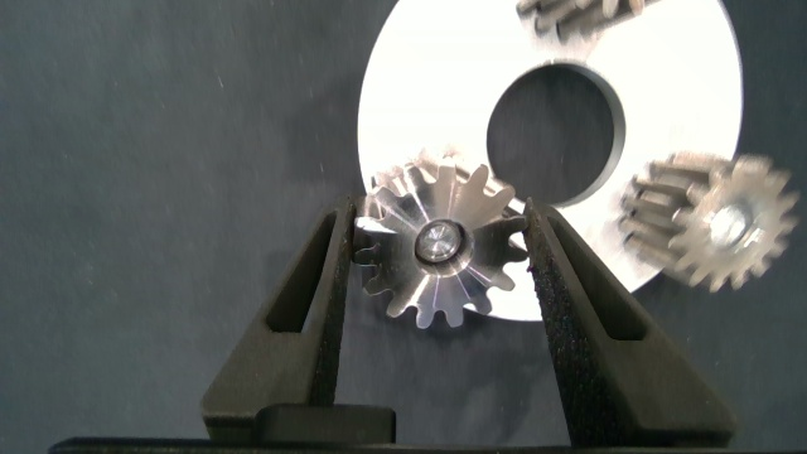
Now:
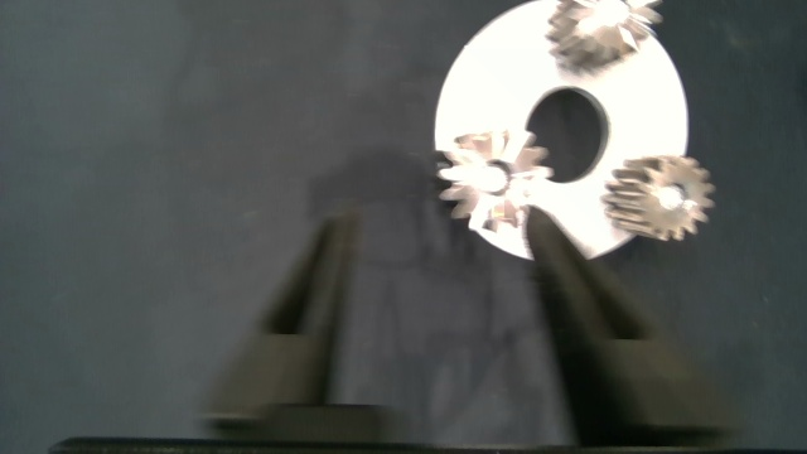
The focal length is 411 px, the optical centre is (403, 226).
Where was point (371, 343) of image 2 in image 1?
hidden
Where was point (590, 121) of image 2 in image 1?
[593, 107]
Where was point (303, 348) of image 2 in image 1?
on the gripper
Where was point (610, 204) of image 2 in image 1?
[633, 235]
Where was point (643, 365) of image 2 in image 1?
on the gripper
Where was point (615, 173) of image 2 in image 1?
[636, 186]
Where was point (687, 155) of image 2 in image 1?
[747, 152]
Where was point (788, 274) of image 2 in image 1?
out of view
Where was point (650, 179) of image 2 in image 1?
[693, 203]
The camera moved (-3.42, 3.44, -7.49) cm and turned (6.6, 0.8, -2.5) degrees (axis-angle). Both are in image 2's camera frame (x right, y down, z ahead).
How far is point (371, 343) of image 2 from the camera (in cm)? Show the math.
Same point in image 1: hidden, so can't triangulate
Depth by eye ≈ 22.8 cm
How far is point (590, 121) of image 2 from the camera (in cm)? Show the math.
Same point in image 1: (593, 107)
Lens distortion: small
With the camera's turn undone = (593, 107) rotated by (-6.6, -0.8, 2.5) degrees = (585, 165)
Disparity in y = 165 − 121 = 44 px
Pixels from centre = 165 − 226 = -61 px
Depth = (focal length × move down − pixels from centre × move ahead) ÷ disparity = (411 × 3.44 − (-61) × (-7.49)) ÷ 44 = (1413.84 − 456.89) ÷ 44 = 956.95 ÷ 44 = 21.7 cm
